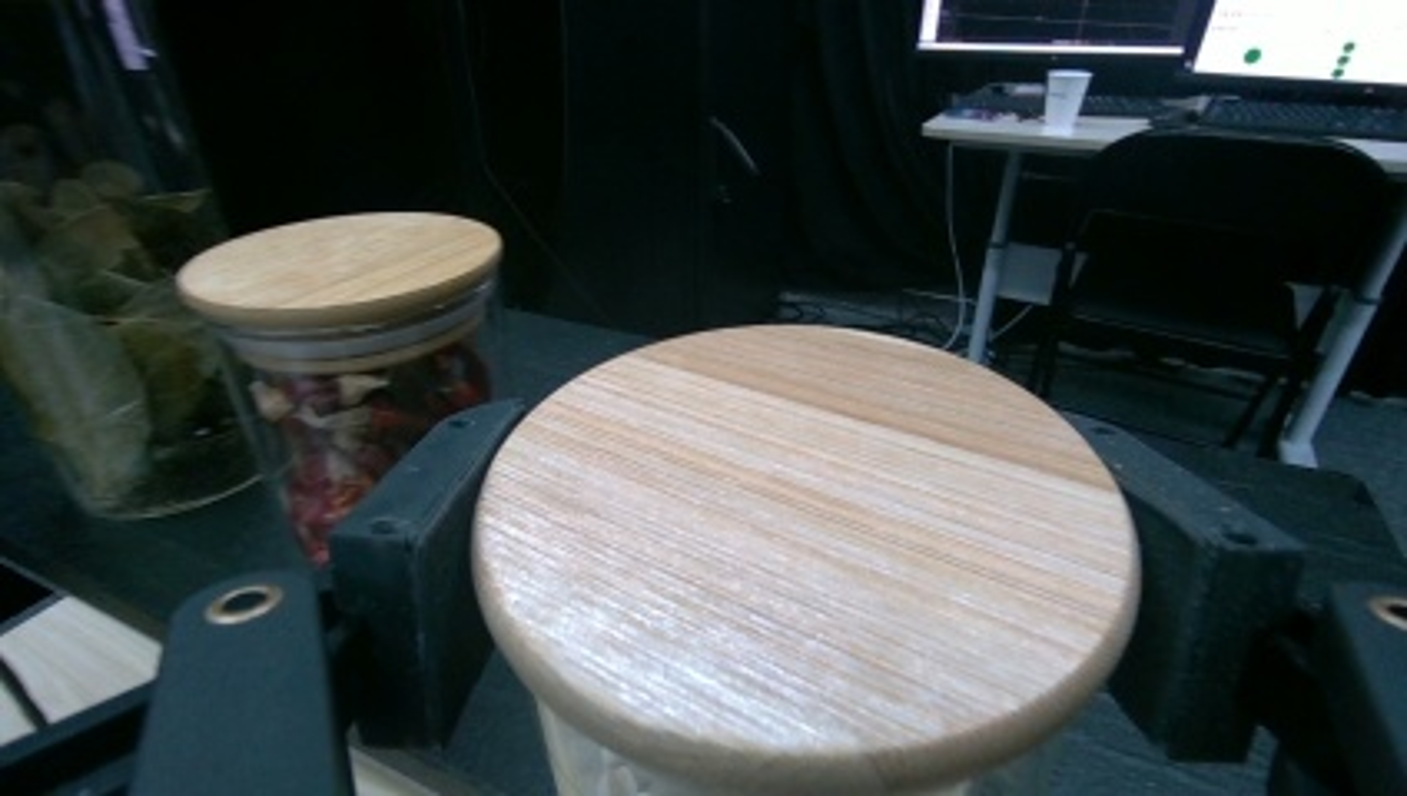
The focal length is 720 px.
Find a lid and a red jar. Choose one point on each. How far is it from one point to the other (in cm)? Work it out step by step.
Lid: pixel (804, 532), depth ≈ 6.1 cm
Red jar: pixel (340, 313), depth ≈ 14.0 cm
Offset in the image plane ≈ 8.4 cm
Depth offset = 14.0 − 6.1 = 7.9 cm
Straight-line distance = √(offset in the image plane² + depth offset²) = √(8.4² + 7.9²) = 11.5 cm
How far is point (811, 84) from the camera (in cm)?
210.0
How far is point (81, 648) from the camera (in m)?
0.447
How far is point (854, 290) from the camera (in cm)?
235.2
